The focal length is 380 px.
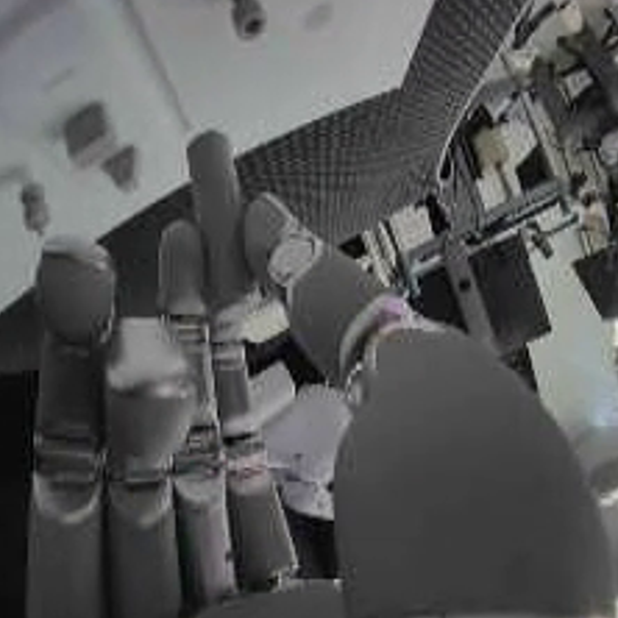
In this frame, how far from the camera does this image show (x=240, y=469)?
108mm

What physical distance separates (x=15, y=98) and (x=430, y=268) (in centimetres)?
127.1

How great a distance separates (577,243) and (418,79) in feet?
11.481

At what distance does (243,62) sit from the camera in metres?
0.187

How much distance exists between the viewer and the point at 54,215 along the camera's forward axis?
0.679 ft

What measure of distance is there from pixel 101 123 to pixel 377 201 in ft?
1.476

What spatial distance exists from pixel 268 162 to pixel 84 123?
177 mm

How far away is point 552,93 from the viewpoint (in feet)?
6.484

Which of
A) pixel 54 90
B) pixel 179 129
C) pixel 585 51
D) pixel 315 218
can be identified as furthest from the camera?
pixel 585 51

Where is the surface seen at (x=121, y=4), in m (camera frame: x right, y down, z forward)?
(-0.073, -0.099, 0.121)

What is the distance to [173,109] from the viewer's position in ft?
0.634

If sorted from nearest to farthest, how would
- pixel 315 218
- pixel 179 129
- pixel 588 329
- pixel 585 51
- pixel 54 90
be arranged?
pixel 54 90, pixel 179 129, pixel 315 218, pixel 585 51, pixel 588 329

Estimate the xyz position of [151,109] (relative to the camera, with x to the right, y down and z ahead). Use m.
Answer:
(-0.084, -0.088, 0.184)

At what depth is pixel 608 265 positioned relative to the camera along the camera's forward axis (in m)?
2.390

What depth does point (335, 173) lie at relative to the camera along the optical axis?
1.302 ft

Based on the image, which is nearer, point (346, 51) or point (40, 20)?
point (40, 20)

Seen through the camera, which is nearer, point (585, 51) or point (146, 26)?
point (146, 26)

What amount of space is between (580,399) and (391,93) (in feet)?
12.506

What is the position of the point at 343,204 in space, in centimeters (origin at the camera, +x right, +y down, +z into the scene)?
(4.7, -11.2, 49.3)

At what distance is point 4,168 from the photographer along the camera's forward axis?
149 millimetres

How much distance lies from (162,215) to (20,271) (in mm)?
120

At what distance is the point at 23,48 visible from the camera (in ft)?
0.359

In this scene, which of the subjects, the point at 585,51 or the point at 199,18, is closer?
the point at 199,18
